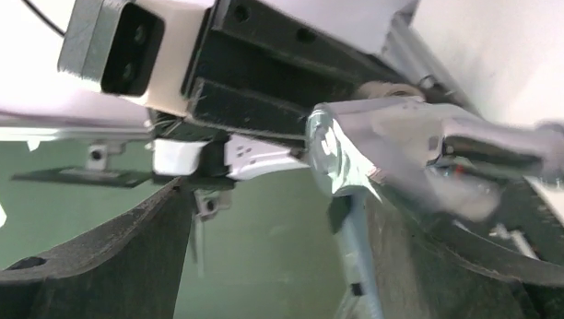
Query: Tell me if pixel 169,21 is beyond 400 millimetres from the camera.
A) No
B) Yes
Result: A)
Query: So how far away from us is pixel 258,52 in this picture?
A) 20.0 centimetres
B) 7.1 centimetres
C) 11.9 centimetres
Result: A)
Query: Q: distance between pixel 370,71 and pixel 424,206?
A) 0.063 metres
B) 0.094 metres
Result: B)
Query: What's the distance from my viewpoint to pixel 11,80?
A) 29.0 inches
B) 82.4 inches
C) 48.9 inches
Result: A)
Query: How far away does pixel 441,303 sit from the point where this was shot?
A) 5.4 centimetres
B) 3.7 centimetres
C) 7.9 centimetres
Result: C)
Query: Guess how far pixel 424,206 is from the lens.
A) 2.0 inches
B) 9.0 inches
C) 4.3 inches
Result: C)
